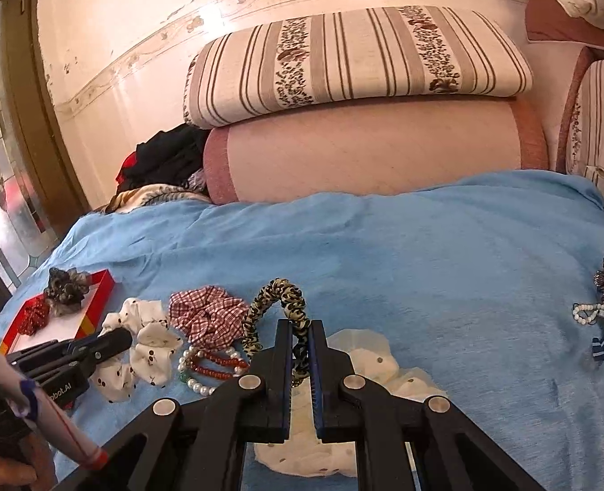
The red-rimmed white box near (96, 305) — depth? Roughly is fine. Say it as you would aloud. thirty-two centimetres
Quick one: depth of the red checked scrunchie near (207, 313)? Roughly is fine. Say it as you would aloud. twenty-six centimetres
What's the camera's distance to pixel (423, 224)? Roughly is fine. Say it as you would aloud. thirty-six centimetres
